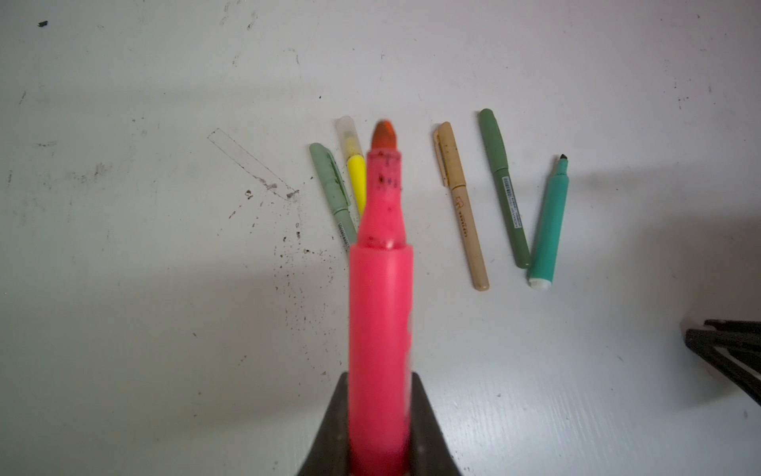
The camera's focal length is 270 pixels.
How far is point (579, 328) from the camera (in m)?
0.207
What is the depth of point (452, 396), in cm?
18.4
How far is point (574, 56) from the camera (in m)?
0.288
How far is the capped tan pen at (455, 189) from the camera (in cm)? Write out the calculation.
Physical size ~ 13.5 cm
Edges: (439, 125), (482, 291)
Size in the image = sqrt((482 - 439)**2 + (291 - 125)**2) = 171 px
Depth = focal length * physical size / size in the image = 270 * 13.5 / 171 = 21.3 cm
